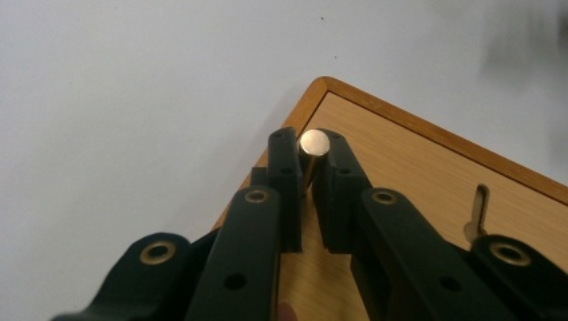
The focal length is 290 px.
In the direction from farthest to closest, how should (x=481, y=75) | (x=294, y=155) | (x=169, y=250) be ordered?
(x=481, y=75)
(x=294, y=155)
(x=169, y=250)

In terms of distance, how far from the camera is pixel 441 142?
0.128 metres

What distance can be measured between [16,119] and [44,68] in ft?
0.109

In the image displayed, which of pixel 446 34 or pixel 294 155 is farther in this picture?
pixel 446 34

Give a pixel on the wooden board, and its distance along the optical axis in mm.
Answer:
(429, 181), 118 mm

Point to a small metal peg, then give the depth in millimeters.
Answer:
[311,149], 91 millimeters

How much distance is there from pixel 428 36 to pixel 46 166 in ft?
0.769

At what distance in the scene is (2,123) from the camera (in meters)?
0.135

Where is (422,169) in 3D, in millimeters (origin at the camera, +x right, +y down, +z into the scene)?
(58, 4, 121)

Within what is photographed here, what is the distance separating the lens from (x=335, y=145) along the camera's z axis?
95 millimetres

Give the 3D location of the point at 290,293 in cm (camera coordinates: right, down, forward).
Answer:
(0.2, 3.8, 8.3)

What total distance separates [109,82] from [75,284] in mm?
100

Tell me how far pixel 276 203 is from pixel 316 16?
16.8 centimetres

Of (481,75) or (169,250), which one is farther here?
(481,75)

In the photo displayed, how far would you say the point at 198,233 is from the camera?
0.397 ft

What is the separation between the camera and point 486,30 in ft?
0.690

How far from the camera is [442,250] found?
0.182ft

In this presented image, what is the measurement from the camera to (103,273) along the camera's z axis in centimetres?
11.0

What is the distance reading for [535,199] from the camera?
120mm
